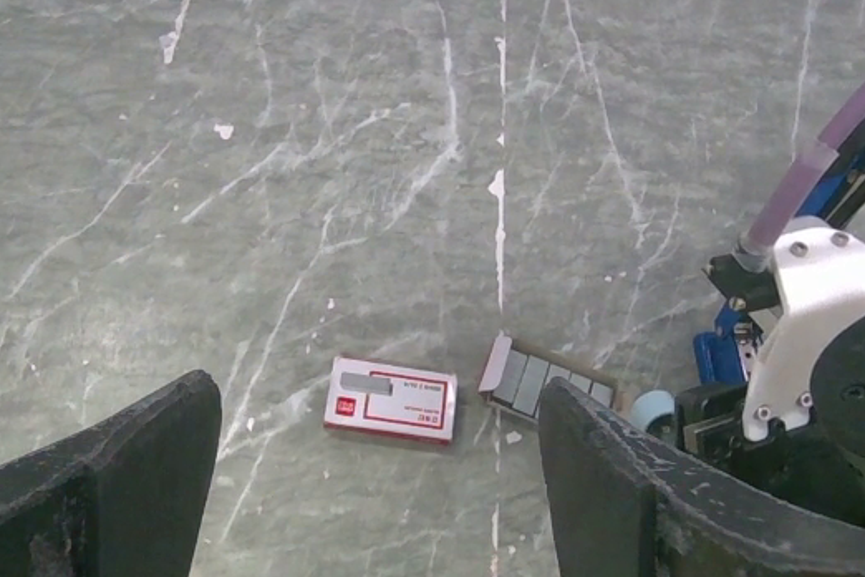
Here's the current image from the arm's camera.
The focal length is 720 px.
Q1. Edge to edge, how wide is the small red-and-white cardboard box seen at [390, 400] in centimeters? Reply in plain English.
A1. Width-wise, the small red-and-white cardboard box seen at [390, 400] comes in at 3.7 cm.

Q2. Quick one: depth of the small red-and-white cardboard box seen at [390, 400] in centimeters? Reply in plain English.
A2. From the lens, the small red-and-white cardboard box seen at [390, 400] is about 38.6 cm away.

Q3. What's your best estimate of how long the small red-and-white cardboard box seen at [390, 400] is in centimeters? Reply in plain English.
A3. The length of the small red-and-white cardboard box seen at [390, 400] is about 6.8 cm.

